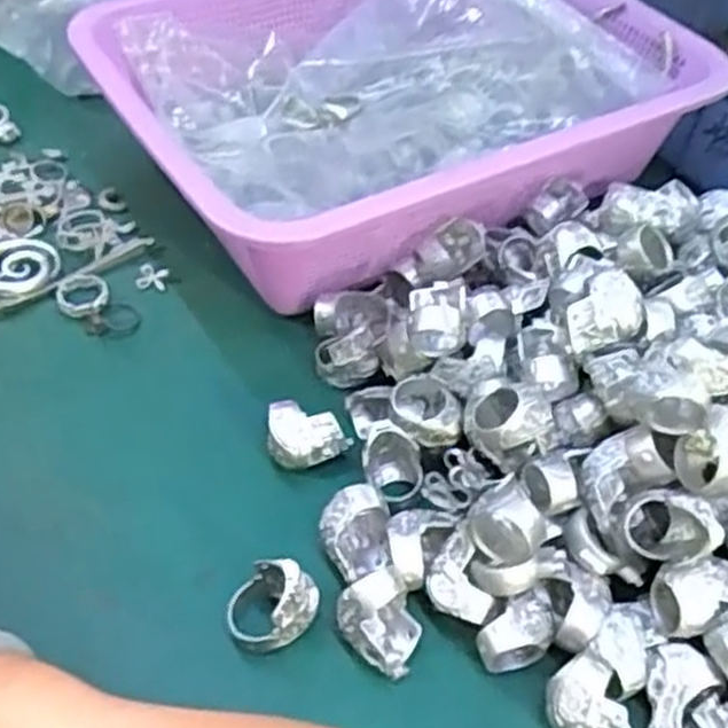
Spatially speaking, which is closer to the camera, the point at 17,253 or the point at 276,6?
the point at 17,253

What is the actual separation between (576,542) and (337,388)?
0.13 meters

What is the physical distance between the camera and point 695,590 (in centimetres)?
30.6

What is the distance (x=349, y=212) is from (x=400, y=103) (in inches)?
5.96

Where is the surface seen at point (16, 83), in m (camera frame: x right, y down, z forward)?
(-0.208, -0.169, 0.538)

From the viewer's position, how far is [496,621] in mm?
314

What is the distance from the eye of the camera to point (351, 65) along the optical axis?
20.31 inches

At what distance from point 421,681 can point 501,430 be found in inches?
3.72

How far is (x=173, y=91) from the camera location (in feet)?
1.57

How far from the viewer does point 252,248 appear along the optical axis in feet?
1.19

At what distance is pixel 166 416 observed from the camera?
1.298 ft

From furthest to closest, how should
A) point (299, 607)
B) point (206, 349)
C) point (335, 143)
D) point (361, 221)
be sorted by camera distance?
1. point (335, 143)
2. point (206, 349)
3. point (361, 221)
4. point (299, 607)

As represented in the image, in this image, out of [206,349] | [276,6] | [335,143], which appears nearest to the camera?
[206,349]

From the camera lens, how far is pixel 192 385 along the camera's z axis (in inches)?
16.04

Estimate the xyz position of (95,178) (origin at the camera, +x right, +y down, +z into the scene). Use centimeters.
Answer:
(-15.1, -10.5, 50.6)

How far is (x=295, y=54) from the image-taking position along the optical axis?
517mm

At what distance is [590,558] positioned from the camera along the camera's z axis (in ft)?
1.06

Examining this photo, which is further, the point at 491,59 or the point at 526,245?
the point at 491,59

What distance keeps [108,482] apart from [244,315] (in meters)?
0.11

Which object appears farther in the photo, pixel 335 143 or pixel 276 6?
pixel 276 6

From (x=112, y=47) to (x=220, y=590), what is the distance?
0.29m

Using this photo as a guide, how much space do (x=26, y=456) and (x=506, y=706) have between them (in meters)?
0.22

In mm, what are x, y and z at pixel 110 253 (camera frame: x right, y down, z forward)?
(-129, -56, 456)
